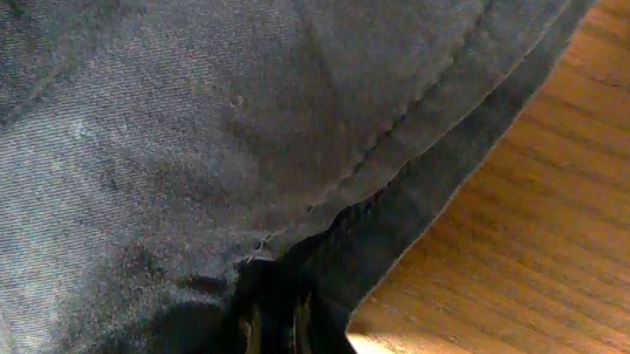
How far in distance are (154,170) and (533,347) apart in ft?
0.27

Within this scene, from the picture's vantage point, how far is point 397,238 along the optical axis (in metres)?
0.09

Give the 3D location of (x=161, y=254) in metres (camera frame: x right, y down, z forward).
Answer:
(-0.034, 0.017, 0.095)

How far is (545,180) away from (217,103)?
60 millimetres

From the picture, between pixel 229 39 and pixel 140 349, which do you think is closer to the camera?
pixel 229 39

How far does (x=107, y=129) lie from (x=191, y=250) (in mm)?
31

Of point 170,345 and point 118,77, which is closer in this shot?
point 118,77

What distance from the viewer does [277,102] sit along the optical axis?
0.08 meters

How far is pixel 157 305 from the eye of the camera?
10.1 cm

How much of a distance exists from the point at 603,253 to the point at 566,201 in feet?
0.04

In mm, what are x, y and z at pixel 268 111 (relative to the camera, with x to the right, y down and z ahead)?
(-9, -12, 83)

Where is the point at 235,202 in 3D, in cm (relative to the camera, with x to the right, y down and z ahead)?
(-1.6, 0.5, 8.9)

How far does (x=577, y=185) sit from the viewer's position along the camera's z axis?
8.1 centimetres

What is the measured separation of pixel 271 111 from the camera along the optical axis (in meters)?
0.08

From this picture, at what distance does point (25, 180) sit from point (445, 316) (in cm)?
9.2

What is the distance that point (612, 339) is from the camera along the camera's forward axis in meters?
0.09

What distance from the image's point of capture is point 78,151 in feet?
0.28

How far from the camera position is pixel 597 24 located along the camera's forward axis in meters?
0.07

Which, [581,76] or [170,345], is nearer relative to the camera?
[581,76]

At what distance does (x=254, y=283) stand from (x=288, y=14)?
5.6 cm

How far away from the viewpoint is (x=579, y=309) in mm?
87
